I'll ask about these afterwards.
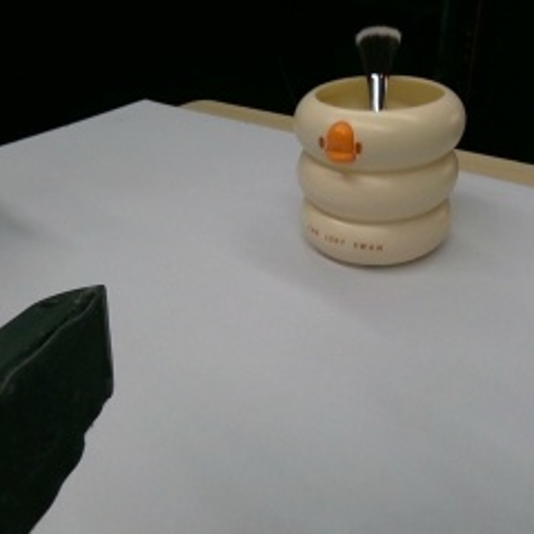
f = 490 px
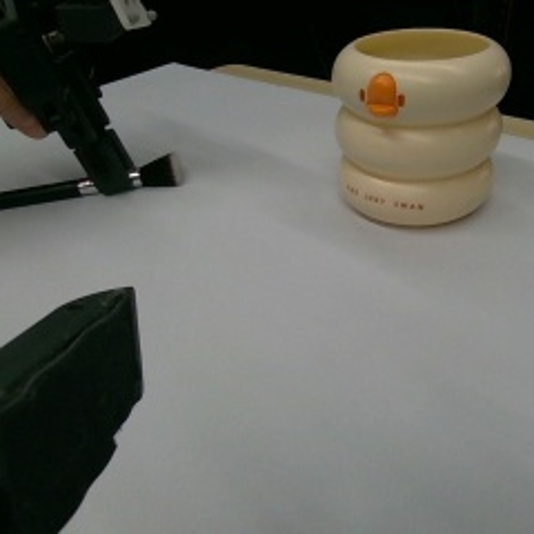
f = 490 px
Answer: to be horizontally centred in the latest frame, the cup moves left.
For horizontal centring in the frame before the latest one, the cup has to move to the left.
